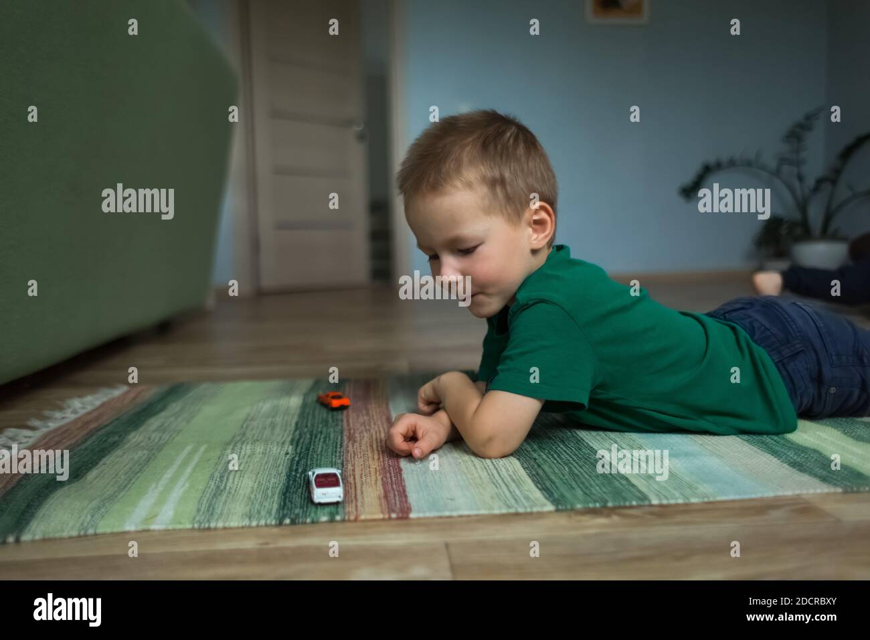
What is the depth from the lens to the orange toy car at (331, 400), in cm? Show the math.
Edge pixels: (317, 400), (350, 400)
Real span parallel to the image plane ≈ 5.3 cm
Span in pixels = 350 - 317 = 33 px
Focal length ≈ 710 px
Depth = focal length · real span / span in pixels = 710 · 5.3 / 33 = 114.0 cm
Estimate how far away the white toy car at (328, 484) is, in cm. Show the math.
Edge pixels: (325, 467), (325, 504)
Real span parallel to the image plane ≈ 3.8 cm
Span in pixels = 504 - 467 = 37 px
Depth = focal length · real span / span in pixels = 710 · 3.8 / 37 = 72.9 cm
